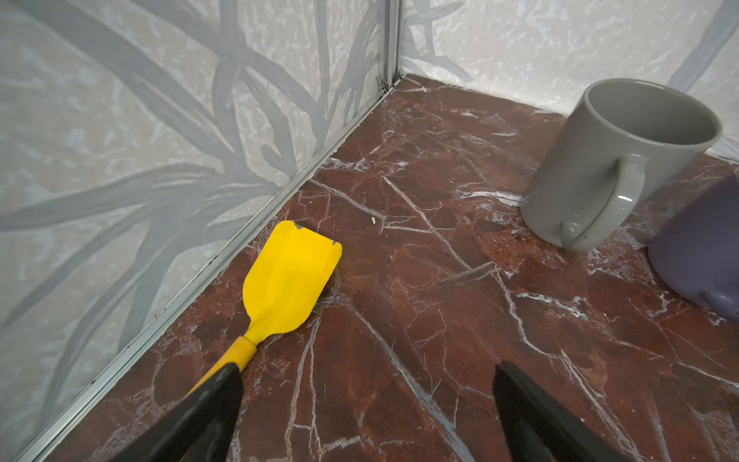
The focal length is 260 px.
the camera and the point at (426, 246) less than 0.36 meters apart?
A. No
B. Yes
B.
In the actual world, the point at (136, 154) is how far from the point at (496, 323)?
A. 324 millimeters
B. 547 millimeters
A.
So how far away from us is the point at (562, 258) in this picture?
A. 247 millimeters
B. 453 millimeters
A.
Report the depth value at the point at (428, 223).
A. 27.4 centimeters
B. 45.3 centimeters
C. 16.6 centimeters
A.
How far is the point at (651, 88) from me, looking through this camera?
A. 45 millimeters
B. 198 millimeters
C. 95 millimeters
B.
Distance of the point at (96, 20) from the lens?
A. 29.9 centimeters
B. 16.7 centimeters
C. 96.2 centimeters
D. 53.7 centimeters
B.
